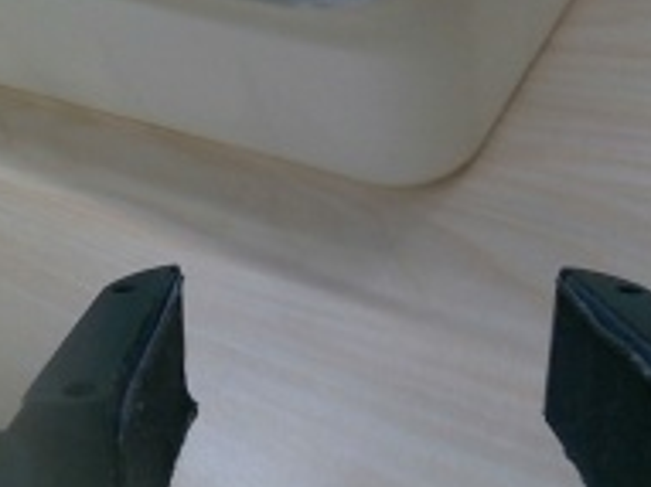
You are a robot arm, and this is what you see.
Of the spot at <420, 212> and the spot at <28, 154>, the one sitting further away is the spot at <28, 154>.
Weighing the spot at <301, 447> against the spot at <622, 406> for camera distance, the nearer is the spot at <622, 406>.
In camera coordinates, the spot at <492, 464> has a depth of 16.5 cm.
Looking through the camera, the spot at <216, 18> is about 19.6 cm away.
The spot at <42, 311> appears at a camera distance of 22.6 cm.
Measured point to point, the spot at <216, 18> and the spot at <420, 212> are 7.8 cm apart.
